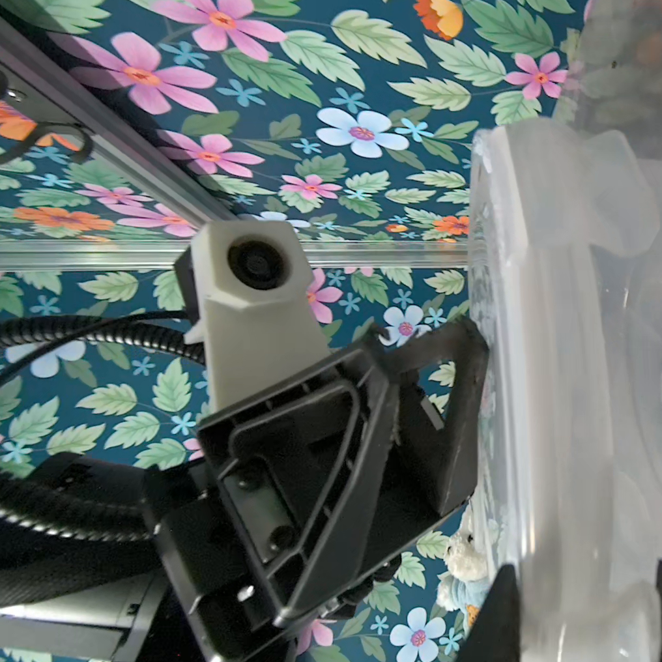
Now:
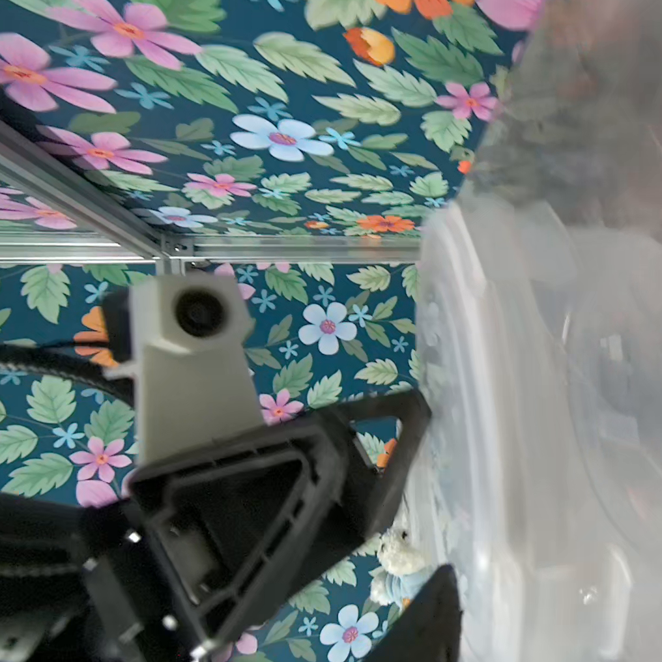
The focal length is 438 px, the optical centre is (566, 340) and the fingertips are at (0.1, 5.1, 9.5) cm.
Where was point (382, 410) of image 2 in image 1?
[434, 348]
